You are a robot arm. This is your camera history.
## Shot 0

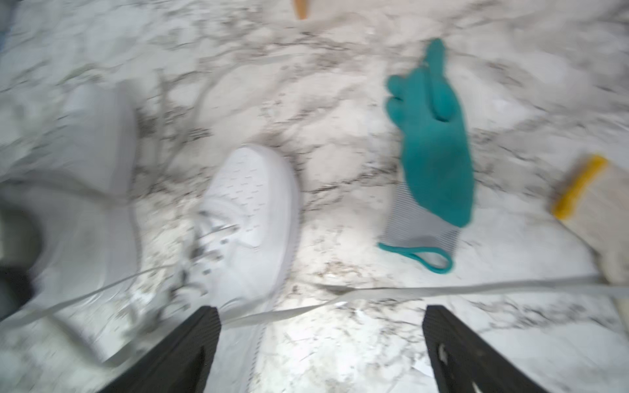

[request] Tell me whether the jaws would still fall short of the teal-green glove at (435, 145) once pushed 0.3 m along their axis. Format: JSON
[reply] {"answer": false}
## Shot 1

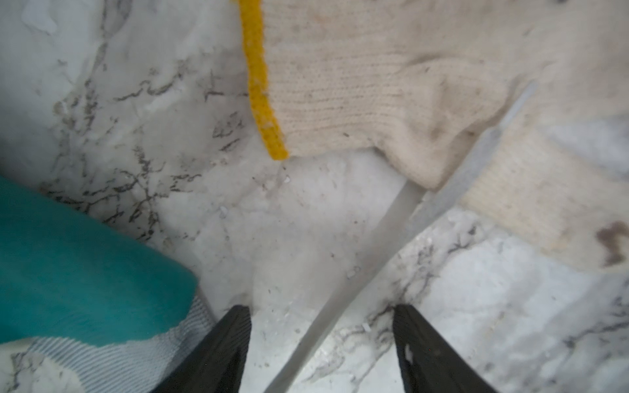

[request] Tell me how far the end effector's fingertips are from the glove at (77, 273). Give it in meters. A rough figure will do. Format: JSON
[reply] {"answer_m": 0.09}
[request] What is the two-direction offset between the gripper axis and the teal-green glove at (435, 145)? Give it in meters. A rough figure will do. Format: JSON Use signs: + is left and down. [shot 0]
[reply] {"left_m": -0.11, "down_m": -0.04}
